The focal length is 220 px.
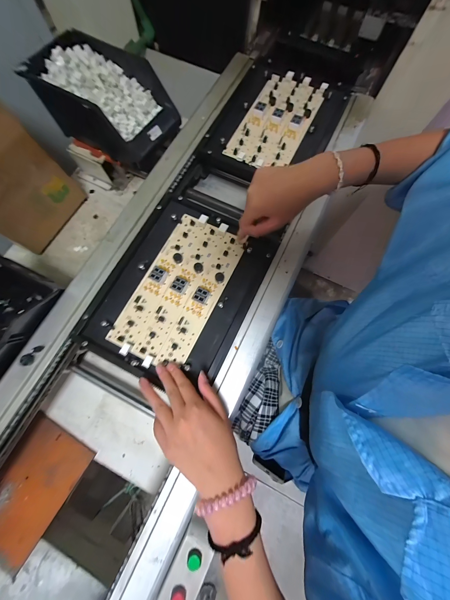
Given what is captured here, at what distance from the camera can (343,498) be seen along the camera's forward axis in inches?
9.34

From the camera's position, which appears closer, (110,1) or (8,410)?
(8,410)

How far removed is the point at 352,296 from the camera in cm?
119.2

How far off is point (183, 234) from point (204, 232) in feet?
0.128

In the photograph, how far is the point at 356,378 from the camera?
270 mm

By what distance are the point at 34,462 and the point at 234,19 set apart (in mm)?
1032

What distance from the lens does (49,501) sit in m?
0.384

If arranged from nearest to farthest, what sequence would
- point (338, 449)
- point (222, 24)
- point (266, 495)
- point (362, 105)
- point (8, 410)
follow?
1. point (338, 449)
2. point (8, 410)
3. point (362, 105)
4. point (222, 24)
5. point (266, 495)

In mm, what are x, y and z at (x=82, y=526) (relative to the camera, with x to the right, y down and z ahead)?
(-276, 439, 436)

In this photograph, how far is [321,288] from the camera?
3.955 ft

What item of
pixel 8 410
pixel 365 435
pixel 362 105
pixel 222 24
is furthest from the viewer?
pixel 222 24

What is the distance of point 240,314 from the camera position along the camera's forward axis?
366mm

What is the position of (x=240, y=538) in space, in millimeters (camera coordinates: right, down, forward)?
(15, 235, 221)

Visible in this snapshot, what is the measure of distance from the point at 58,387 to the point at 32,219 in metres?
0.352

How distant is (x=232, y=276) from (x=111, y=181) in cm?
43.1

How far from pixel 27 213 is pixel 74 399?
39.1cm

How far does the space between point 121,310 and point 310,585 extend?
1.348ft

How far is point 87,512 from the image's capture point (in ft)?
1.532

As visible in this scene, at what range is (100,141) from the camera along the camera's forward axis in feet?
1.566

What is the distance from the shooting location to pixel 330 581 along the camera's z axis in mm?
228

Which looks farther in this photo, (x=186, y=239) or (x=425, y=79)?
(x=425, y=79)

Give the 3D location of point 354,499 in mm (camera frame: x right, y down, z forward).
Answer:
(129, 199, 223)

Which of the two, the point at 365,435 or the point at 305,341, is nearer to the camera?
the point at 365,435
